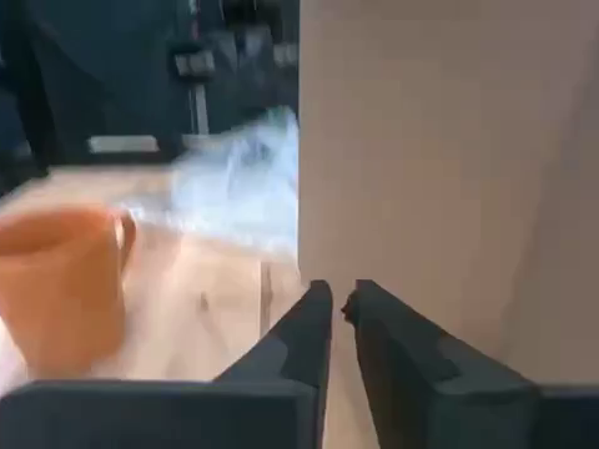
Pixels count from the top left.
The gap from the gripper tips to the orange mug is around 21.7 cm.
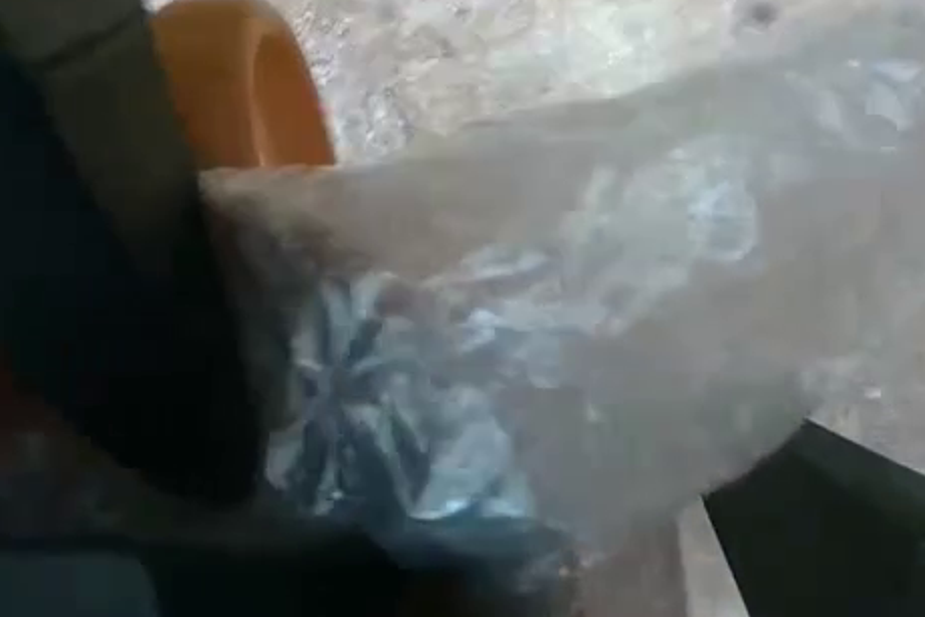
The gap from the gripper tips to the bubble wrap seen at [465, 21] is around 9.7 cm.
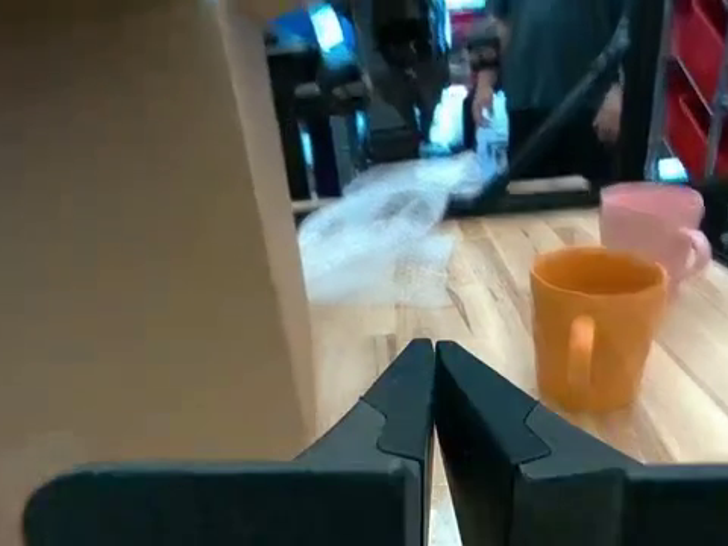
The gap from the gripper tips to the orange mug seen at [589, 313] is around 22.5 cm.
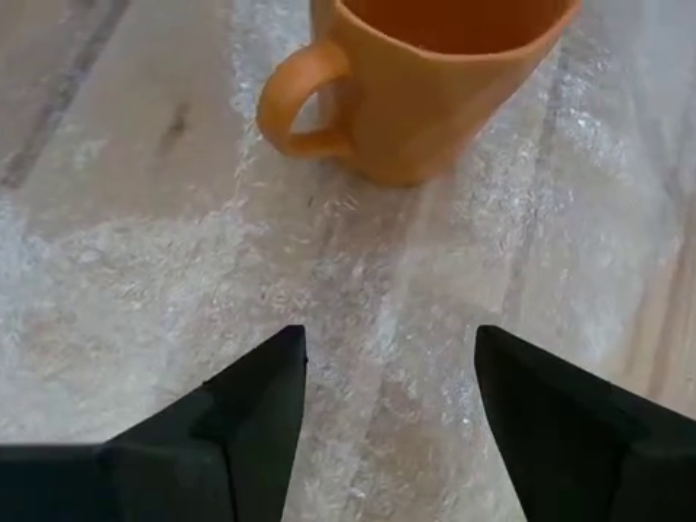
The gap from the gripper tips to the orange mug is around 8.8 cm.
